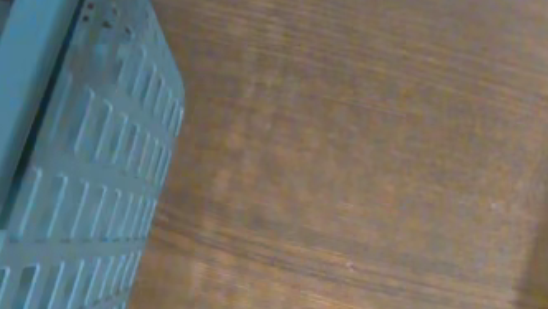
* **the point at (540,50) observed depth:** 420 mm
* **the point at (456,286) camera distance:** 392 mm
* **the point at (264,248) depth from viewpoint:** 411 mm
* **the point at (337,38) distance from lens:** 438 mm
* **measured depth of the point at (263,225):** 415 mm
